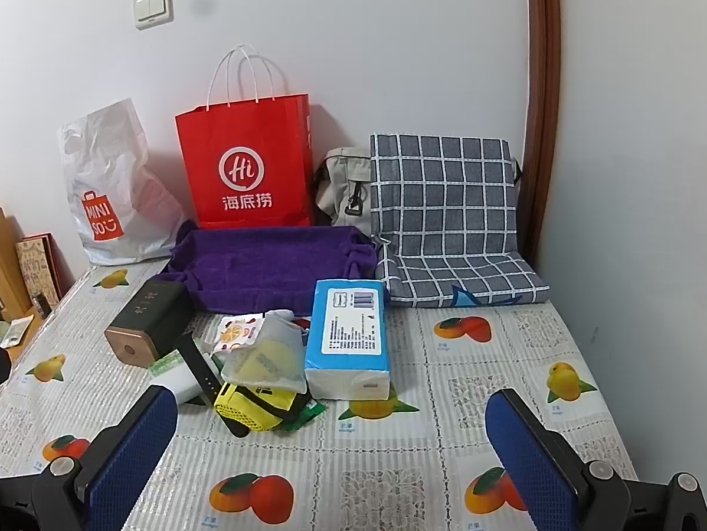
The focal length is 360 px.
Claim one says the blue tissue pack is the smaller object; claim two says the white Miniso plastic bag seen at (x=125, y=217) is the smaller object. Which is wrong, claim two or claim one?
claim two

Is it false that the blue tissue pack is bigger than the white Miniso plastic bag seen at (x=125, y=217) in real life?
yes

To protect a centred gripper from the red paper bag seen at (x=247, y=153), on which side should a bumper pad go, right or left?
left

